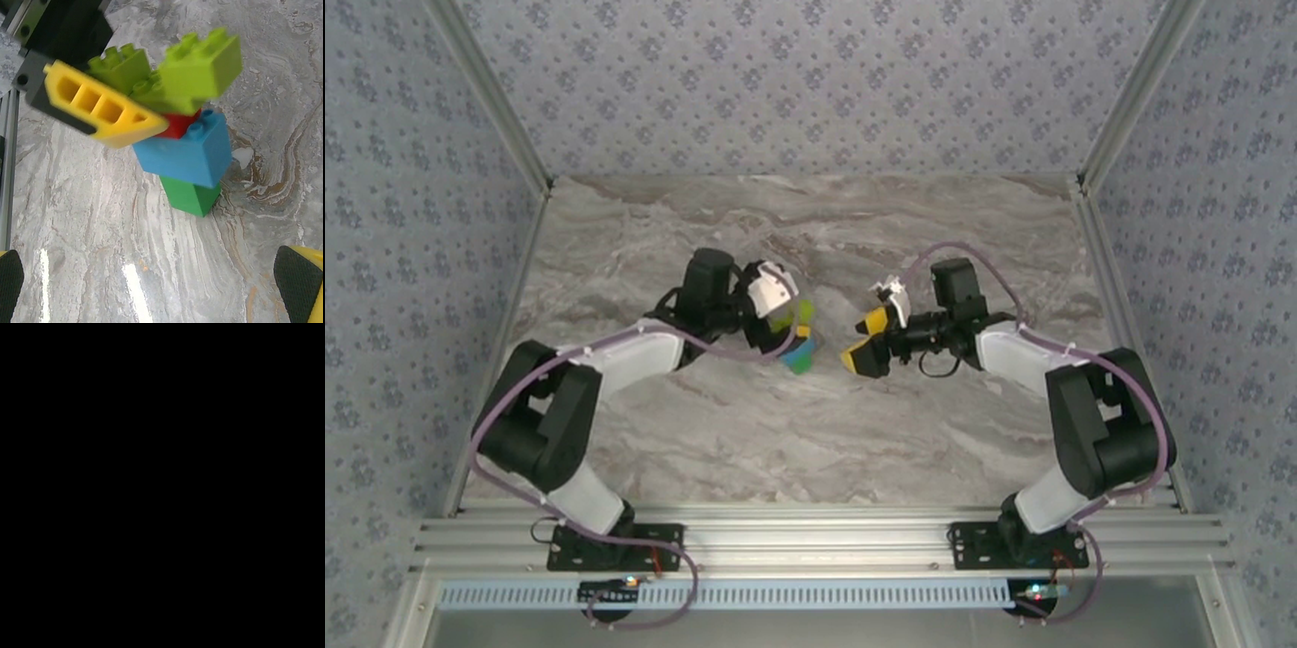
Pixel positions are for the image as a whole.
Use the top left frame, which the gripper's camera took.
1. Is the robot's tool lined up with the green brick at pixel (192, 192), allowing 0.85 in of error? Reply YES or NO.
NO
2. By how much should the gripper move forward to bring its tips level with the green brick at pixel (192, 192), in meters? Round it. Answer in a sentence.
The forward offset of the green brick at pixel (192, 192) from the gripper's fingertips along the gripper's axis is 0.09 m.
